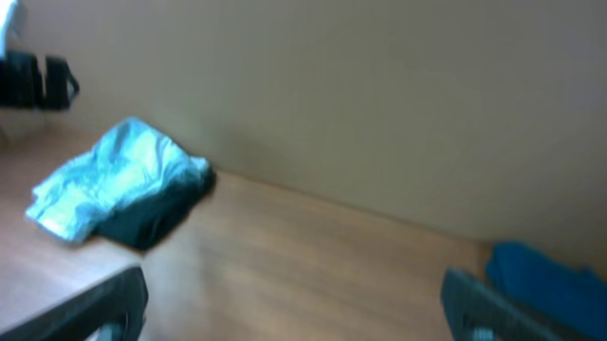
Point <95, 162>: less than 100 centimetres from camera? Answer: Yes
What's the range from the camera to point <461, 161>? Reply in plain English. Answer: I'd say 54.3 centimetres.
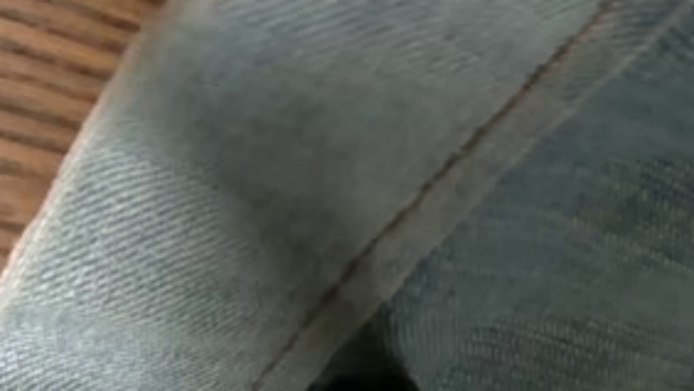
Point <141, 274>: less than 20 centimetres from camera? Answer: Yes
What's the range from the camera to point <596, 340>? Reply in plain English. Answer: I'd say 10.8 centimetres.
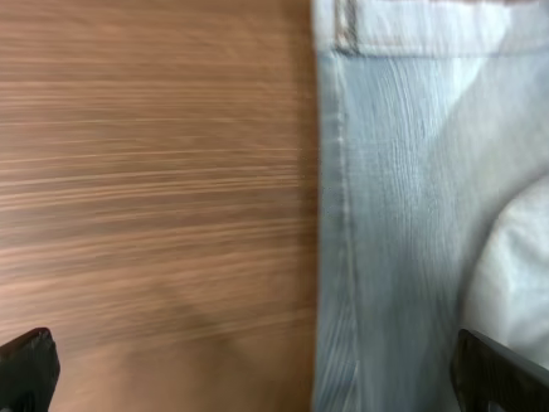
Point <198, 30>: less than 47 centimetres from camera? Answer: Yes
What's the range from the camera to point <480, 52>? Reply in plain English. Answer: I'd say 24.4 centimetres.
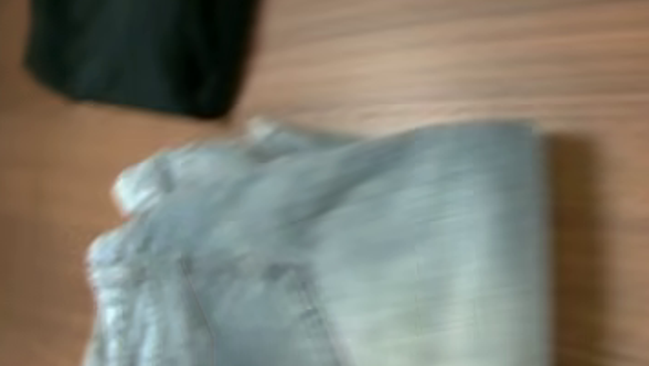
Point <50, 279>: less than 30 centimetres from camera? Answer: No
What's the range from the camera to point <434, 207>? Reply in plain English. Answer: I'd say 24.9 centimetres.
